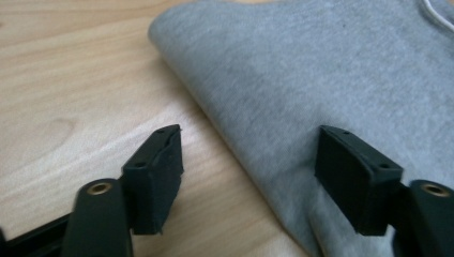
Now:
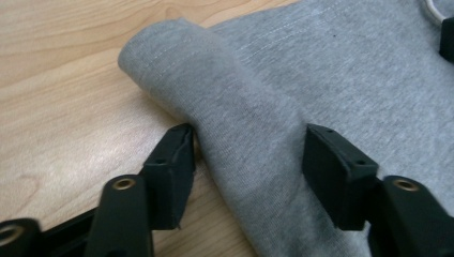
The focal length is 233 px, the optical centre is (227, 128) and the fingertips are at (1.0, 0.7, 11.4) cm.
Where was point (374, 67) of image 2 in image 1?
[377, 55]
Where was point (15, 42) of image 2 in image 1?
[53, 1]
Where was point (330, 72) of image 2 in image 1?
[341, 54]
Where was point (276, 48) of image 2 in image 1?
[295, 29]
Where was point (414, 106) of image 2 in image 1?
[411, 90]
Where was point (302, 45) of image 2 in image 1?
[317, 30]
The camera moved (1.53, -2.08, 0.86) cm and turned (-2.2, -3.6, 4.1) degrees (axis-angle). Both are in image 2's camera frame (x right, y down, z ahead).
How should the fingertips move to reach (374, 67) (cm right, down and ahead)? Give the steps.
Match in image 1: (377, 55)
Lens distortion: small
Without the rotation = (377, 55) rotated by (2.2, 3.6, -4.1) degrees = (395, 30)
Shift in y = 30 - 67 = -37 px
Pixels from centre = 30 - 128 = -98 px
Depth = (focal length * move down - pixels from centre * move ahead) / shift = (233 * (-2.08) - (-98) * 0.86) / (-37) = (-484.64 - (-84.28)) / (-37) = -400.36 / (-37) = 10.8 cm
Right of the camera = (x - centre x) * depth / focal length = (374 - 227) * 10.8 / 233 = 6.8 cm
Down from the camera = (y - centre y) * depth / focal length = (67 - 128) * 10.8 / 233 = -2.8 cm
Offset = (right, down, depth) - fingertips = (6.8, -2.8, 10.8) - (1.0, 0.7, 11.4) = (5.8, -3.5, -0.6) cm
Between the fingers? no
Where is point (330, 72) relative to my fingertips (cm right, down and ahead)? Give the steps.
Match in image 1: (341, 54)
Lens distortion: small
Without the rotation = (341, 54) rotated by (2.2, 3.6, -4.1) degrees = (355, 32)
Shift in y = 32 - 72 = -40 px
Pixels from centre = 32 - 128 = -96 px
Depth = (focal length * move down - pixels from centre * move ahead) / shift = (233 * (-2.08) - (-96) * 0.86) / (-40) = (-484.64 - (-82.56)) / (-40) = -402.08 / (-40) = 10.1 cm
Right of the camera = (x - centre x) * depth / focal length = (330 - 227) * 10.1 / 233 = 4.5 cm
Down from the camera = (y - centre y) * depth / focal length = (72 - 128) * 10.1 / 233 = -2.4 cm
Offset = (right, down, depth) - fingertips = (4.5, -2.4, 10.1) - (1.0, 0.7, 11.4) = (3.5, -3.1, -1.3) cm
Between the fingers? no
